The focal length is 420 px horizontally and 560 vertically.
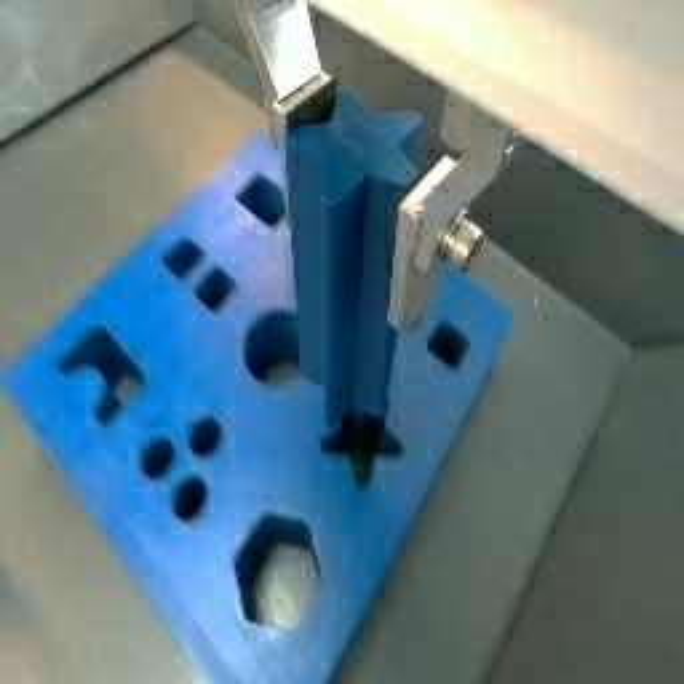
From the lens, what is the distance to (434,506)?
27.2 centimetres

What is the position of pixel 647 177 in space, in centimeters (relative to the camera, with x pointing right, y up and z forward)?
(5.1, 2.0, 6.7)

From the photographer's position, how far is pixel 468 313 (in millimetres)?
273

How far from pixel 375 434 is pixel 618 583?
141 mm

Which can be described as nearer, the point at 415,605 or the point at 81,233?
the point at 415,605

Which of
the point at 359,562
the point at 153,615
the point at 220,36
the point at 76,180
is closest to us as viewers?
the point at 359,562

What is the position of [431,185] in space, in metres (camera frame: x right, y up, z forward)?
(0.024, 0.029, 0.103)

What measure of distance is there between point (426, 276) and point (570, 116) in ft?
0.168

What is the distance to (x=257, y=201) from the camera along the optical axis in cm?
33.7

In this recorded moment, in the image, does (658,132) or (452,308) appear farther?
(452,308)

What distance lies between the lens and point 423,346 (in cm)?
26.2

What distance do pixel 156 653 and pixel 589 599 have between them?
0.797ft

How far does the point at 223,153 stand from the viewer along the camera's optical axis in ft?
1.355

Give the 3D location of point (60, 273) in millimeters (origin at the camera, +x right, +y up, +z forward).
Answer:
(-231, 43, 348)

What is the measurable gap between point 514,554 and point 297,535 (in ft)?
0.448

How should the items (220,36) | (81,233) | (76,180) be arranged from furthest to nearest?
1. (220,36)
2. (76,180)
3. (81,233)

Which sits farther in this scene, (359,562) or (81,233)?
(81,233)

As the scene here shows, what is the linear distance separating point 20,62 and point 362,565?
486 millimetres

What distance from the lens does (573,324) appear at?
0.332 metres

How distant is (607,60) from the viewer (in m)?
0.067

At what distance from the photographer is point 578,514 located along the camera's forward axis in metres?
0.260

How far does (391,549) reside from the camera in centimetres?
21.1

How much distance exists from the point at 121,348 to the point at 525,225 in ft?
1.016
